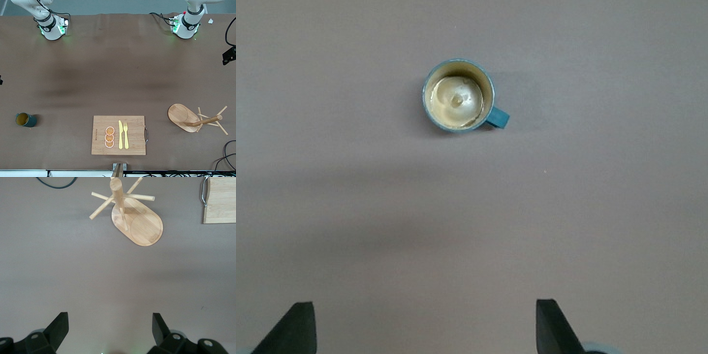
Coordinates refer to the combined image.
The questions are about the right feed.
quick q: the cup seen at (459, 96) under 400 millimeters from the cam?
no
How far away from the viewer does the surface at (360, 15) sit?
500 millimeters
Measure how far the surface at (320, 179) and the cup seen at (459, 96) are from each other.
229 millimeters
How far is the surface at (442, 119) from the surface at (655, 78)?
299 millimeters
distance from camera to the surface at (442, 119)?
508 millimeters
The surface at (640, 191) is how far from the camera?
543 millimeters
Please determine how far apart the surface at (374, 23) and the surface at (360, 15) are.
23 millimeters
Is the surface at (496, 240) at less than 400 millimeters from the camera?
no
